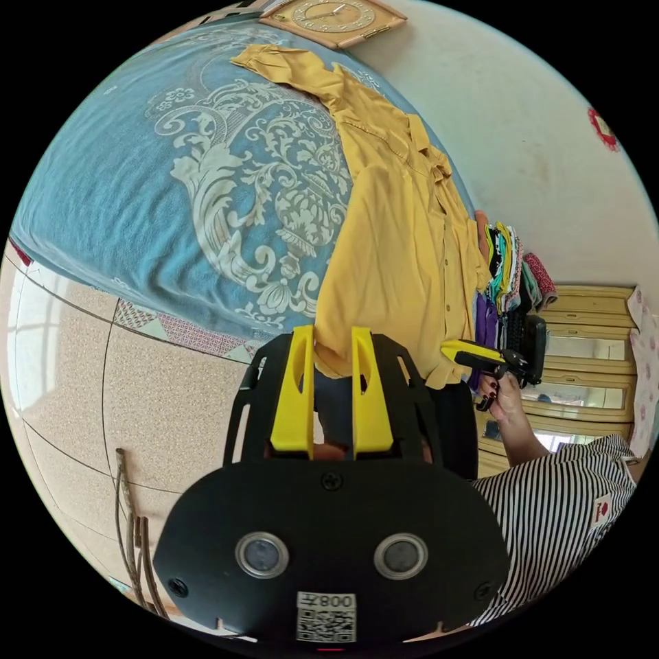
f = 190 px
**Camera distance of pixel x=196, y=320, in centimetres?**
about 18.8 centimetres

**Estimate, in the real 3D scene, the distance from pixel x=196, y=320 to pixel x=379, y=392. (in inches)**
about 8.3 inches

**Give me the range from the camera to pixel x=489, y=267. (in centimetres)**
about 62.7 centimetres

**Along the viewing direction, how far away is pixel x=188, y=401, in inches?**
about 19.6 inches

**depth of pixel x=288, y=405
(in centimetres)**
about 7.4 centimetres

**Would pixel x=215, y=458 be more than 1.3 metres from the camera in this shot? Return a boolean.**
false

